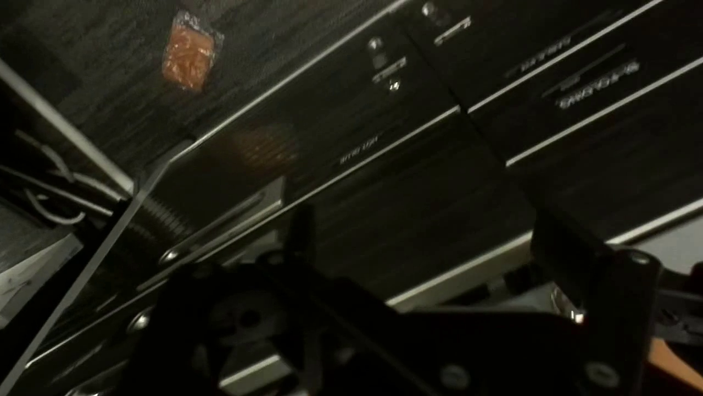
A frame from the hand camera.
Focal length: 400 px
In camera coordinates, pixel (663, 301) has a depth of 11 centimeters.
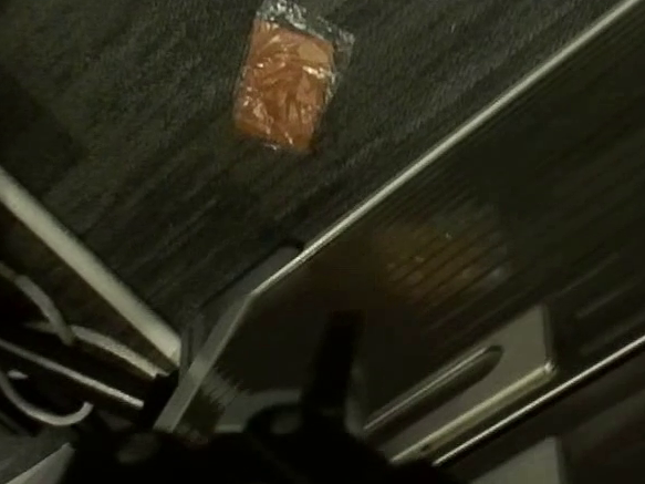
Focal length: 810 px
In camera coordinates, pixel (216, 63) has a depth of 103 centimeters.
